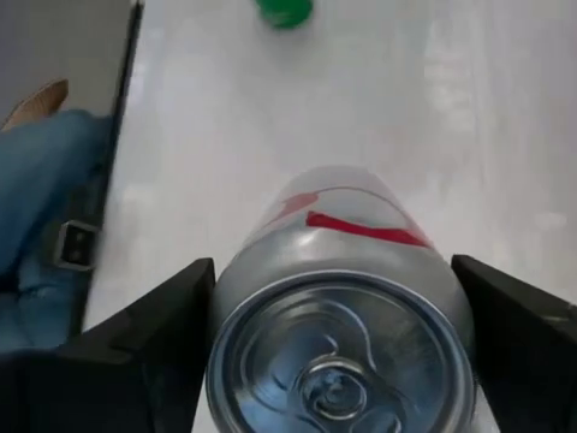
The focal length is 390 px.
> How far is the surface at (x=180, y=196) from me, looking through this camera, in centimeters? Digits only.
41.5
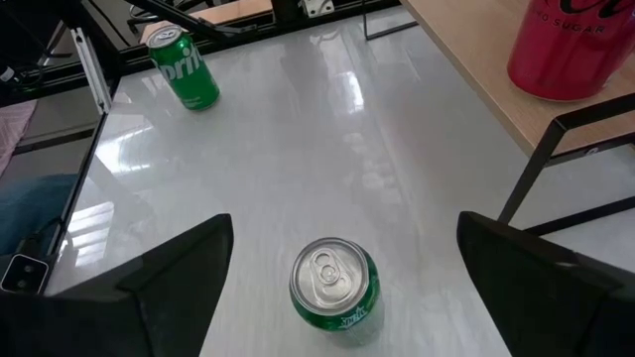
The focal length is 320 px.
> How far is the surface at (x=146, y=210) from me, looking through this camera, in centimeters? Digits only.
44.5
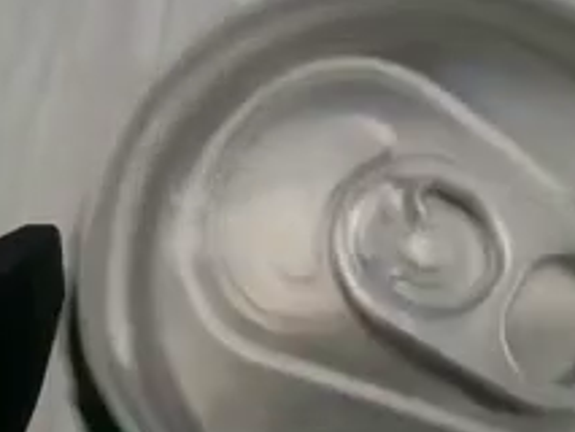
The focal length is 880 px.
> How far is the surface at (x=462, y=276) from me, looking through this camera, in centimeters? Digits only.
8.6
